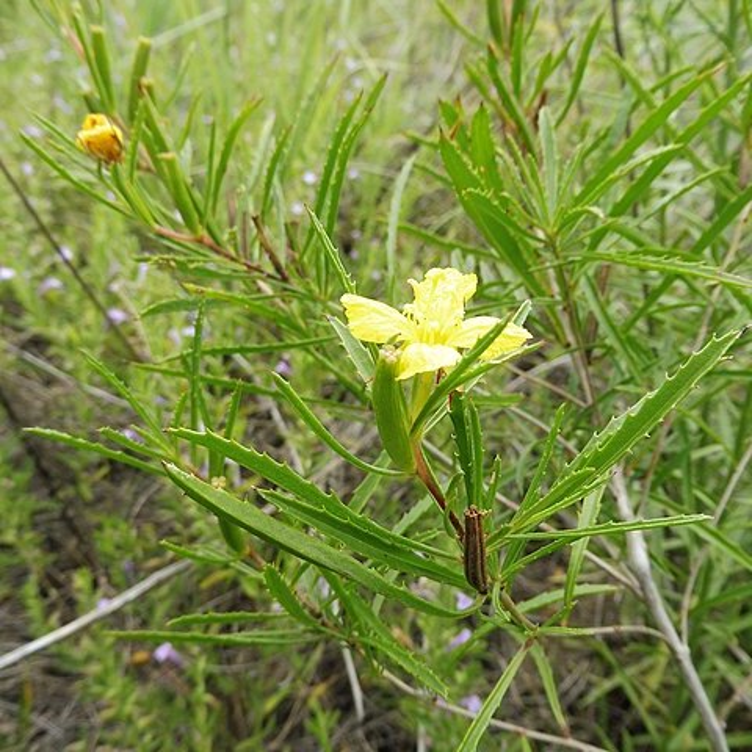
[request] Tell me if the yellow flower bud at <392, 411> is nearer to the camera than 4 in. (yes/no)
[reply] no
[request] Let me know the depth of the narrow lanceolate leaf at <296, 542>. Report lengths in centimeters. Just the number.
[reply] 22.7
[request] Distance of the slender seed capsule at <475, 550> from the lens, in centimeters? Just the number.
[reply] 22.8
